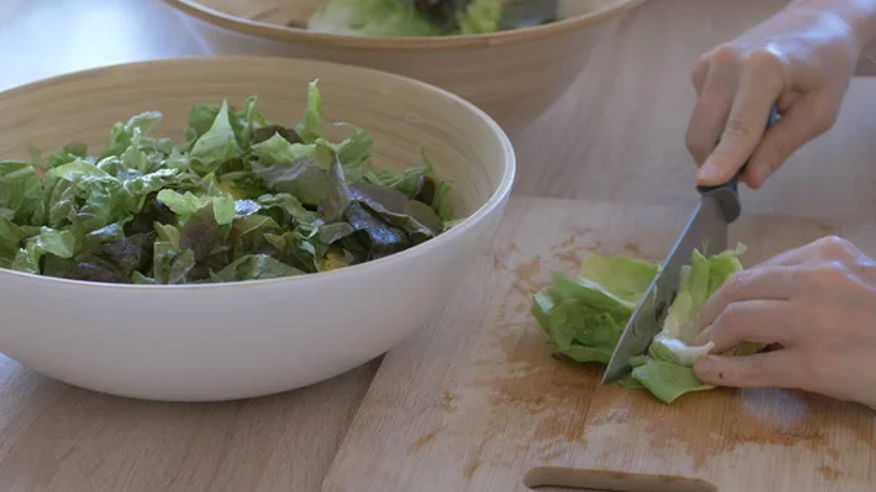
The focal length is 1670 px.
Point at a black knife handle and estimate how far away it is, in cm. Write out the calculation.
Pixel: (733, 184)
Edges: (721, 209), (775, 107)
Apparent span = sqrt((775 - 721)^2 + (209 - 107)^2) = 115 px
True span ≈ 9.0 cm
Distance from the camera = focal length * true span / apparent span = 1670 * 9.0 / 115 = 130.7 cm
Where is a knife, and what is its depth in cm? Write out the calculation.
Pixel: (672, 266)
Edges: (605, 383), (777, 111)
Apparent span = sqrt((777 - 605)^2 + (383 - 111)^2) = 322 px
True span ≈ 23.6 cm
Distance from the camera = focal length * true span / apparent span = 1670 * 23.6 / 322 = 122.4 cm
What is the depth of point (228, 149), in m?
1.241
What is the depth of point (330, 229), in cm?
114.6
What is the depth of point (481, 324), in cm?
123.1
